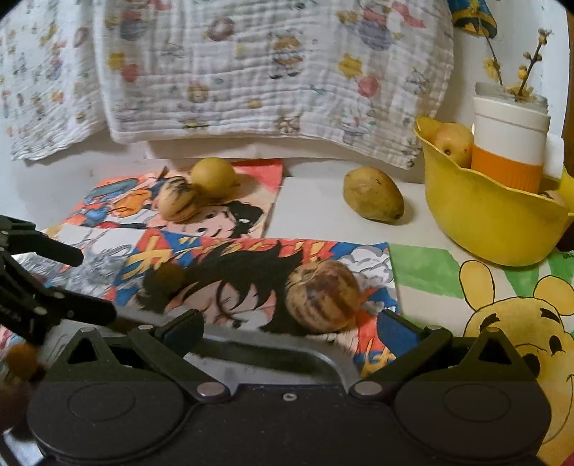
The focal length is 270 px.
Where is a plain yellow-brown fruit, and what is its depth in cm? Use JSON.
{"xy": [369, 191], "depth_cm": 25.8}
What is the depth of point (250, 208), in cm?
32.1
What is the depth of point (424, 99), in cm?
24.8
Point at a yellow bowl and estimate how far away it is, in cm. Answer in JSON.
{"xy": [505, 225], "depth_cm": 16.8}
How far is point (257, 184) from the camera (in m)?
0.362
